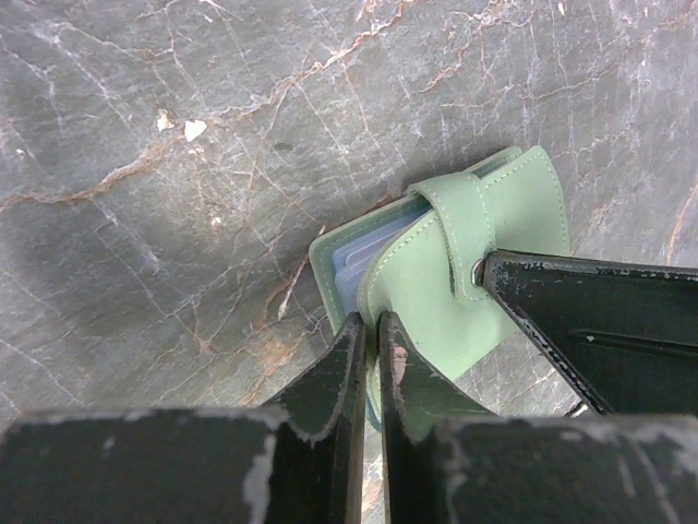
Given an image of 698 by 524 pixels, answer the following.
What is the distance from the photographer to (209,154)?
129 millimetres

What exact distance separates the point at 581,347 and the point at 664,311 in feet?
0.084

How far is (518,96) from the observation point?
191 mm

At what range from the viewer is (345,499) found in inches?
2.30

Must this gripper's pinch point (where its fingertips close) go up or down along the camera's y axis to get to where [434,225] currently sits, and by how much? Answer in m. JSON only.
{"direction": "up", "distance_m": 0.031}

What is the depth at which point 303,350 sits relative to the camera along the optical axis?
16.2 centimetres

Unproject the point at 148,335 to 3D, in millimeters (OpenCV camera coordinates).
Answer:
(-55, 20, 132)

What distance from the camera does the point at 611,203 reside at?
0.253m

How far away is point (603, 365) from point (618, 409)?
1.4 cm

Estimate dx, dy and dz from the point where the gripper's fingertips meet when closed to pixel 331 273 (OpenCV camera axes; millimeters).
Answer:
(-13, -15, 1)

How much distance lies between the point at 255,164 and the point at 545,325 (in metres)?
0.103

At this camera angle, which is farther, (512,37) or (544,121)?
(544,121)

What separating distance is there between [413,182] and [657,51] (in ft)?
0.592

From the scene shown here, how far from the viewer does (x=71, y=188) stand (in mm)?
114

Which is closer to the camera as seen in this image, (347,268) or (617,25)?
(347,268)

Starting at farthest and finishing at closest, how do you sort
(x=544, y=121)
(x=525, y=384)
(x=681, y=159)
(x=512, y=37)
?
(x=681, y=159), (x=525, y=384), (x=544, y=121), (x=512, y=37)

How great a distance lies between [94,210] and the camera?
0.118 m

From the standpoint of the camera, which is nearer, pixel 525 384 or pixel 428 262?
pixel 428 262

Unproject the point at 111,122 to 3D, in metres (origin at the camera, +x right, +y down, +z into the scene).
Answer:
(-0.056, -0.033, 0.115)

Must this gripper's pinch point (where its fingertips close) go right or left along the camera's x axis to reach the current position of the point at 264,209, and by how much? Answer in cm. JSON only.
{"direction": "left", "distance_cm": 3.2}

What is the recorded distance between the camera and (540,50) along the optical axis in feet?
0.628

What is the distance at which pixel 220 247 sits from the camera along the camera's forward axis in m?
0.137

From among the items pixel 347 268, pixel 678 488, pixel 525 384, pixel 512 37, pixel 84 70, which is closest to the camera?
pixel 678 488

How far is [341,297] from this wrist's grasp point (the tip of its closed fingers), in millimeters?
12

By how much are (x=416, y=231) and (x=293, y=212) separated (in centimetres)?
3.8

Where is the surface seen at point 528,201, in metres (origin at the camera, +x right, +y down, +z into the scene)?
(0.068, -0.023, 0.175)

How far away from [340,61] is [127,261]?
84 mm
